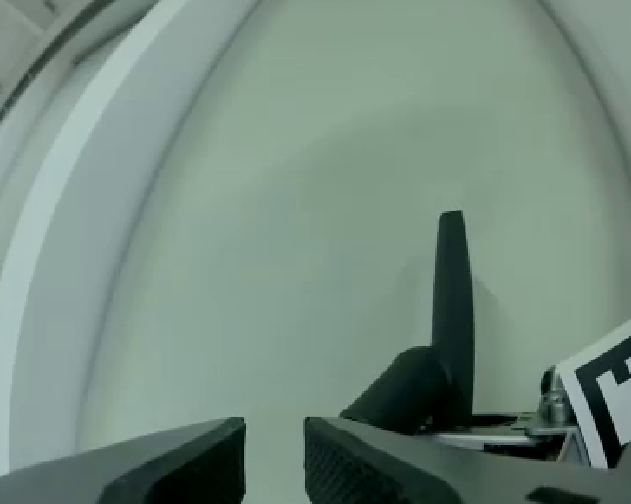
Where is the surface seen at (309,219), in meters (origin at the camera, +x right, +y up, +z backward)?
(-0.008, 0.046, -0.368)

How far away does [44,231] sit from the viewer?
0.862ft

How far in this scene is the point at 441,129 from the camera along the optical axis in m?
0.369

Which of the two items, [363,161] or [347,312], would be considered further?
[363,161]

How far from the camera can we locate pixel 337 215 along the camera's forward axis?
36.0cm

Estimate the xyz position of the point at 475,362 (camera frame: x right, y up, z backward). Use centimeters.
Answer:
(18.0, -11.5, -25.7)

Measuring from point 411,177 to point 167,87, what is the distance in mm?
481

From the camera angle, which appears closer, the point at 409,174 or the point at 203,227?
the point at 409,174

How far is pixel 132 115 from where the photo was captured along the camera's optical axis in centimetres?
38.0

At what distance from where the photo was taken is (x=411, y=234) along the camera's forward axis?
1.069 feet

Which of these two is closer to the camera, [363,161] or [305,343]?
[305,343]

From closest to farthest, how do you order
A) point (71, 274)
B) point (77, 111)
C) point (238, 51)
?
point (71, 274) < point (77, 111) < point (238, 51)

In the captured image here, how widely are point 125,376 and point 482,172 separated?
65.1 centimetres

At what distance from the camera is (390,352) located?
0.283m

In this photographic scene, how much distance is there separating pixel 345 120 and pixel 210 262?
12.33 inches

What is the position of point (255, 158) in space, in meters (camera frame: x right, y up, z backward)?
(-0.098, 0.162, -0.434)

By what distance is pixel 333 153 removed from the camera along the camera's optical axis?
0.397 metres

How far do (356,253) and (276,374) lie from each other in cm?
18.4

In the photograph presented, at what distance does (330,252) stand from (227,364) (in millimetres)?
207

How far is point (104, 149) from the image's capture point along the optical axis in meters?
0.341

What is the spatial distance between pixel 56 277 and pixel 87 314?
82mm

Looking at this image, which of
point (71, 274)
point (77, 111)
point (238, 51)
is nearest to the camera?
point (71, 274)

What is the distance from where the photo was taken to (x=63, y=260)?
286 millimetres
